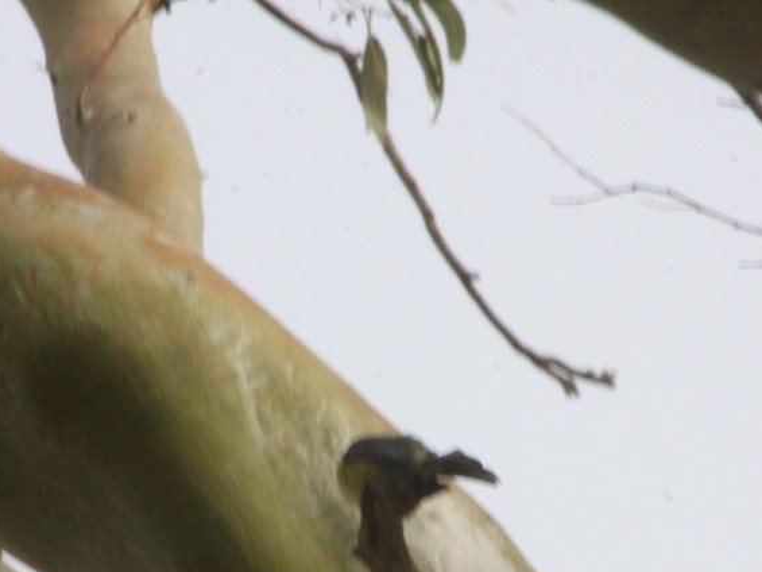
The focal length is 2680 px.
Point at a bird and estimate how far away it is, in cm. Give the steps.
Position in the image: (405, 470)
Opposite edges: (336, 470), (496, 476)
Size in pixels = √((496 - 336)² + (476 - 470)²) = 160 px
Real size ≈ 9.1 cm
Distance from the camera = focal length · real size / size in pixels = 2680 · 9.1 / 160 = 152.4 cm
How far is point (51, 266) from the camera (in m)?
1.902
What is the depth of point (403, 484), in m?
1.526
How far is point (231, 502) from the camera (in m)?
1.839
